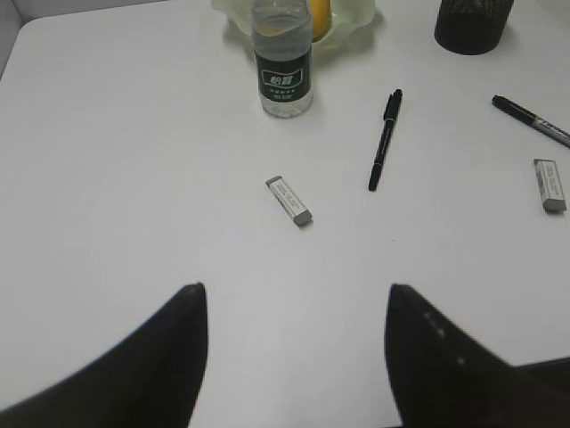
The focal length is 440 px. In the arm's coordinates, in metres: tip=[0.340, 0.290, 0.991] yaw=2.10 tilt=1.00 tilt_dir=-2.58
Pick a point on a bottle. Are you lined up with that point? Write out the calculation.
Bottle: at (281, 21)
Spot straight below the gripper: below the picture
Offset right in the picture ≈ -0.015 m
Offset up in the picture ≈ 0.324 m
Picture right, in the arm's axes = (cos(yaw), sin(yaw)) = (cos(2.10), sin(2.10)) = (-0.505, 0.863)
Picture up, in the arm's axes = (-sin(yaw), cos(yaw)) = (-0.863, -0.505)
Move = offset right × picture right + offset up × picture up = -0.015 × (-0.505, 0.863) + 0.324 × (-0.863, -0.505) = (-0.272, -0.177) m
New position = tip + move = (0.340, 0.290) + (-0.272, -0.177) = (0.068, 0.113) m
Length of the move = √((-0.272)² + (-0.177)²) = 0.325 m
Lined up (within 0.02 m)? 0.325 ≥ 0.02, so no
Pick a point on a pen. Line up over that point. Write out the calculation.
Pen: at (393, 107)
Spot straight below the gripper: below the picture
Offset right in the picture ≈ 0.100 m
Offset up in the picture ≈ 0.313 m
Picture right, in the arm's axes = (cos(yaw), sin(yaw)) = (cos(2.10), sin(2.10)) = (-0.505, 0.863)
Picture up, in the arm's axes = (-sin(yaw), cos(yaw)) = (-0.863, -0.505)
Move = offset right × picture right + offset up × picture up = 0.100 × (-0.505, 0.863) + 0.313 × (-0.863, -0.505) = (-0.321, -0.072) m
New position = tip + move = (0.340, 0.290) + (-0.321, -0.072) = (0.019, 0.218) m
Length of the move = √((-0.321)² + (-0.072)²) = 0.329 m
Already lined up (within 0.02 m)? 0.329 ≥ 0.02, so no
